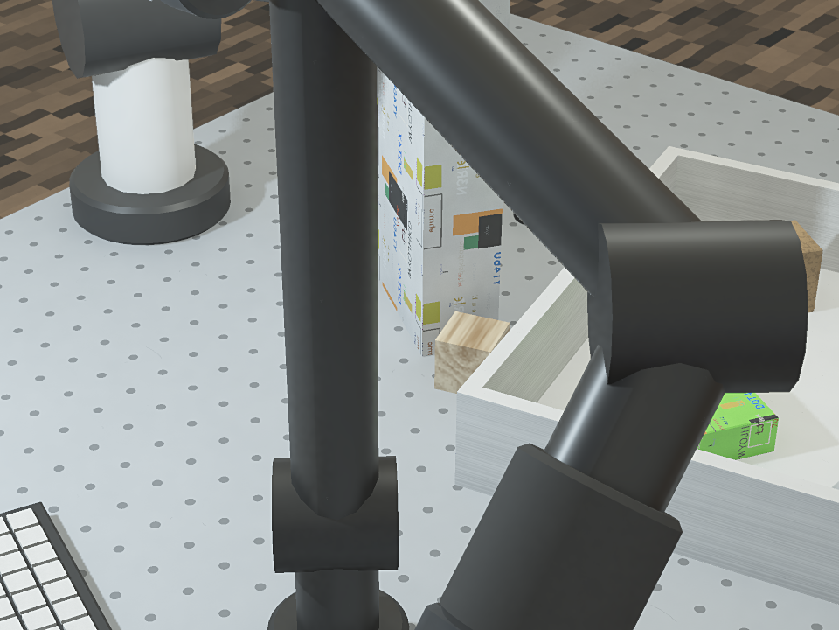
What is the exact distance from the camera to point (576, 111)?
2.120 feet

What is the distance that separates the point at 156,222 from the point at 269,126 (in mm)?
240

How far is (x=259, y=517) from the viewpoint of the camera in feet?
3.705

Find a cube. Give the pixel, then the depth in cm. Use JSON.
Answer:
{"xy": [464, 348], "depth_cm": 122.8}

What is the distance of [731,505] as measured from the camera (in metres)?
1.063

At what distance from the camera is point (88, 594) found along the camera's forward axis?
1.043m

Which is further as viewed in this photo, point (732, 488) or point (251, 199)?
point (251, 199)

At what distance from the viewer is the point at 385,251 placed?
1349mm

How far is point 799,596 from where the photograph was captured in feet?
3.503

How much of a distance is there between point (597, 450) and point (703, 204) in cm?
85.1

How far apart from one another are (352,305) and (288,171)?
0.080 meters

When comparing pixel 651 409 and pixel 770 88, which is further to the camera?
pixel 770 88

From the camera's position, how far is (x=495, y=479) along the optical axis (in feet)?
3.743

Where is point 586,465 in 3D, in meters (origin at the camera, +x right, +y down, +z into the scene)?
(0.058, 0.052, 0.599)

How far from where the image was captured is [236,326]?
4.346 feet

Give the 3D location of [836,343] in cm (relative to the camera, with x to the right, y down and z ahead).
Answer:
(31.4, 2.1, 130.5)

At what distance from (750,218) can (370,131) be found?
26.92 inches
